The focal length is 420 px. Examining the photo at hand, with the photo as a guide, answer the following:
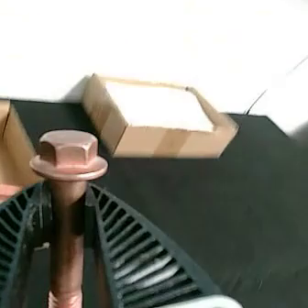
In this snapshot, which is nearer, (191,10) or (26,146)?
(26,146)

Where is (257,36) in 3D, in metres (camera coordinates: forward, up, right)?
(0.635, 0.175, 0.153)

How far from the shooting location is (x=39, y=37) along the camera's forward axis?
432 millimetres

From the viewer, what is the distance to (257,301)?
432mm

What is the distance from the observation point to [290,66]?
74.1 centimetres

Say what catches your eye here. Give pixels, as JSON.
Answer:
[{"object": "bolt", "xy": [67, 161]}]

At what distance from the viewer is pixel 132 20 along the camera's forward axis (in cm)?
48.5

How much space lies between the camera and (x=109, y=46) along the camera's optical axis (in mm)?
492

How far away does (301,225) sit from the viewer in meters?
0.570

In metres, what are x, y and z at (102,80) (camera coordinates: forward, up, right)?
(0.502, 0.090, -0.063)

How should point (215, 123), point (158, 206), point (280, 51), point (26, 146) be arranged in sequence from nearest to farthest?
1. point (26, 146)
2. point (158, 206)
3. point (215, 123)
4. point (280, 51)

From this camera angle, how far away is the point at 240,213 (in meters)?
0.528

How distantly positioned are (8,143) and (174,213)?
0.637 ft

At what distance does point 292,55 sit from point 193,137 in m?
0.295

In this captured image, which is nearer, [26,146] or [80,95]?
[26,146]

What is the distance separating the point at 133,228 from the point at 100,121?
391 millimetres

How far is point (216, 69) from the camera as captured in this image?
0.636 m

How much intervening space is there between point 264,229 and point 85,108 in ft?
0.853
